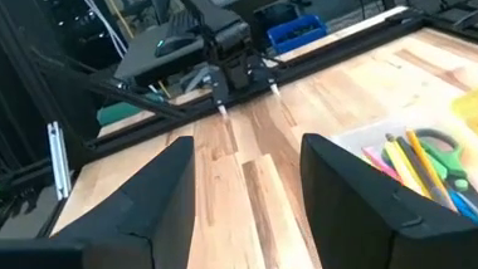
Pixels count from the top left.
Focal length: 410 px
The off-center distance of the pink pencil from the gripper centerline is 0.178 metres to the right.
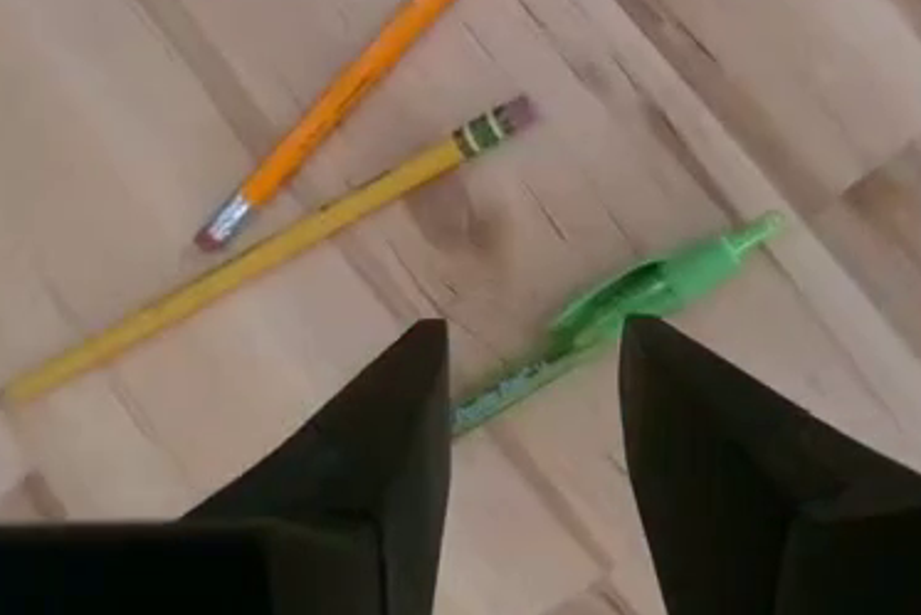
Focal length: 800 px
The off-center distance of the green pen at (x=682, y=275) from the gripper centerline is 0.042 metres to the right.
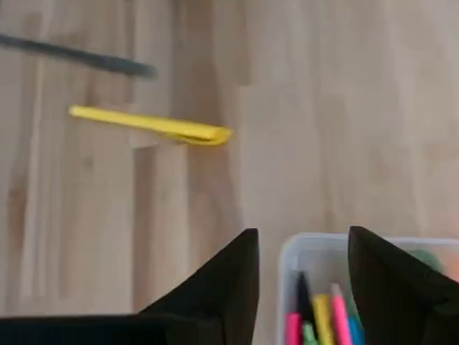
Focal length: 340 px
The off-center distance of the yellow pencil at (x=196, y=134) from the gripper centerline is 0.069 metres to the left.
